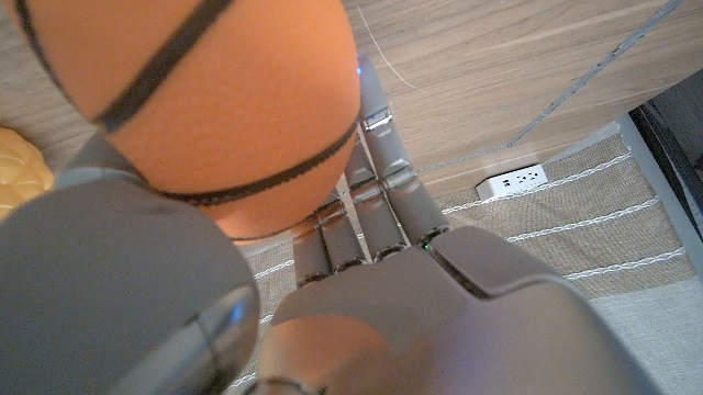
which nearer pixel x=490, y=21 vs pixel x=609, y=238: Pixel x=490, y=21.
pixel x=594, y=274 z-depth: 57.1 cm.
farther from lens, pixel x=501, y=209 or pixel x=553, y=19: Pixel x=501, y=209.
measured distance pixel x=609, y=238 to pixel x=501, y=209: 23.8 cm.
pixel x=520, y=212 distance to camera: 61.5 cm.
depth at pixel x=482, y=36: 15.8 cm.
true distance pixel x=482, y=36 to pixel x=520, y=212: 58.7 cm.
